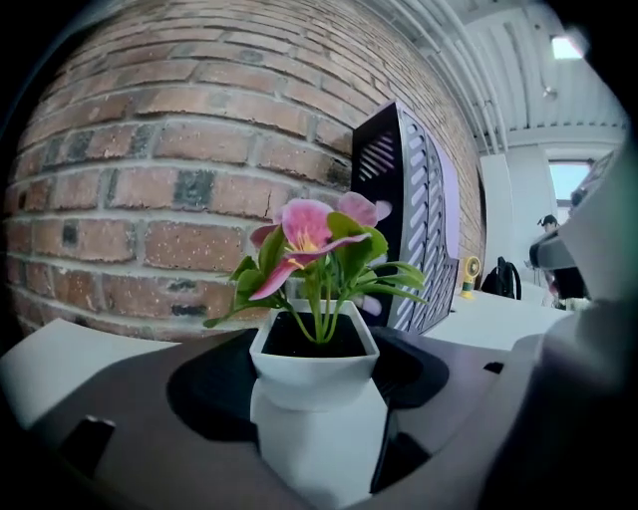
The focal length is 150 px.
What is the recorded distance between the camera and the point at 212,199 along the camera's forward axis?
0.437ft

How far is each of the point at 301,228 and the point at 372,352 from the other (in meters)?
0.09

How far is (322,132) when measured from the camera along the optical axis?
0.598 feet

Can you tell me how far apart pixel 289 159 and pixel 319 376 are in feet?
0.70

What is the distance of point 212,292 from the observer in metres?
0.14

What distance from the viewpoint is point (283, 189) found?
0.17 metres

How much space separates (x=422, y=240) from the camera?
0.16 m

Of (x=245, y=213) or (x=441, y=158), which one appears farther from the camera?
(x=441, y=158)

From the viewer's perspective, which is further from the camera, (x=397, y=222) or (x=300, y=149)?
(x=300, y=149)

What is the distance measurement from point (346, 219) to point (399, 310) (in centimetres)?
12.5

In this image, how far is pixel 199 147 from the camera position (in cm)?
11.7

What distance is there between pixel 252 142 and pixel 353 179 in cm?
14.2

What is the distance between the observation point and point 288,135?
0.16m

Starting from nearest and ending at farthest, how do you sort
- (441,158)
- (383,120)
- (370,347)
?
1. (370,347)
2. (383,120)
3. (441,158)

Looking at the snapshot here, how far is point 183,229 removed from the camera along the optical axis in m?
0.12

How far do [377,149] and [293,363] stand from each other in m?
0.23

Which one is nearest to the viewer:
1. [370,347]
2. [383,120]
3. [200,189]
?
[370,347]

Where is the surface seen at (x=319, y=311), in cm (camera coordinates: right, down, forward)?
(0.0, 4.0, 10.1)

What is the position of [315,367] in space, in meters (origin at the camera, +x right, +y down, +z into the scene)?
(-0.002, 0.063, 0.072)

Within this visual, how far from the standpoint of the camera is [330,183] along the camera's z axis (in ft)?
0.65

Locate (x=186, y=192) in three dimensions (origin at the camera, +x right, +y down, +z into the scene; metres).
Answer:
(-0.136, -0.064, 0.119)

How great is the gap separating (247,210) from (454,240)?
13.44 inches

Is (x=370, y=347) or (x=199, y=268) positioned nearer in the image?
(x=370, y=347)
